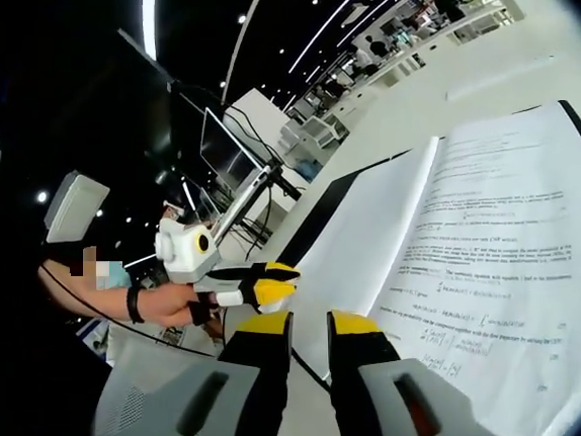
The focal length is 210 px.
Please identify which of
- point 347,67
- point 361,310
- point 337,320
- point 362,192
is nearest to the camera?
point 337,320

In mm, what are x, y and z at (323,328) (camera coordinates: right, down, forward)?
(29, 102, 177)

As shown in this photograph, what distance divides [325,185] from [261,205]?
1.636 metres

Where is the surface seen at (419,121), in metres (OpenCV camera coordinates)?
(0.238, -0.183, 0.318)

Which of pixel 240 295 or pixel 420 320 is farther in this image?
pixel 240 295

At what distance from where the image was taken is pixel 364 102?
221.1 cm

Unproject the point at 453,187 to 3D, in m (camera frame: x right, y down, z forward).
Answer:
(0.143, -0.028, 0.147)

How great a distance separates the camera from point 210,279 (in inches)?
10.50

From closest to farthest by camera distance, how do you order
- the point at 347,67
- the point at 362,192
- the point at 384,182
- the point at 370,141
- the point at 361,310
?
the point at 361,310, the point at 384,182, the point at 362,192, the point at 370,141, the point at 347,67

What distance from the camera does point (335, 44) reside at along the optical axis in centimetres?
410.8

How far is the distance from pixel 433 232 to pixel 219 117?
55.5 cm

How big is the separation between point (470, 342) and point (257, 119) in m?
4.771

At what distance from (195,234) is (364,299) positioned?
0.724 ft

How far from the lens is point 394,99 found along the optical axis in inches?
23.16

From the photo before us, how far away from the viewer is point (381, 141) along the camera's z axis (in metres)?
0.415

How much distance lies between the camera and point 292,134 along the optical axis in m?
3.665

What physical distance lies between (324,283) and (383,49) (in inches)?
214.29

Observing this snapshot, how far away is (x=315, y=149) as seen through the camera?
11.479 ft

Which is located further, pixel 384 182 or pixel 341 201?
pixel 341 201

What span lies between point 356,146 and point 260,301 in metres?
0.471

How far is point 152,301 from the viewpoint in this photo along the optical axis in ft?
0.808

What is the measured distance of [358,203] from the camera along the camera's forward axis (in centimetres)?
29.9

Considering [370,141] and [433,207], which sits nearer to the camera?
[433,207]
